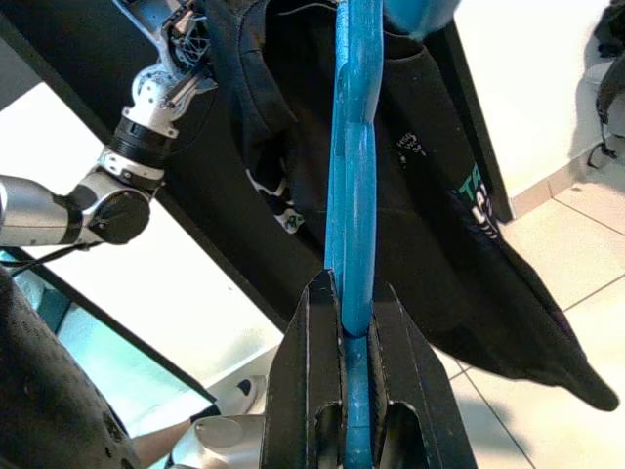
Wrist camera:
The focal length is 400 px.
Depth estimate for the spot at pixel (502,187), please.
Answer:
Approximately 116.2 cm.
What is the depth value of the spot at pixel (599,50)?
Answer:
Approximately 106.1 cm.
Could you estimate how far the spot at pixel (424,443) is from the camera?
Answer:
Approximately 6.0 cm.
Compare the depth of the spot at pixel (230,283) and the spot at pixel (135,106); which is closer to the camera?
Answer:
The spot at pixel (135,106).
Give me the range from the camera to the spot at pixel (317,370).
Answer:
Approximately 7.0 cm.
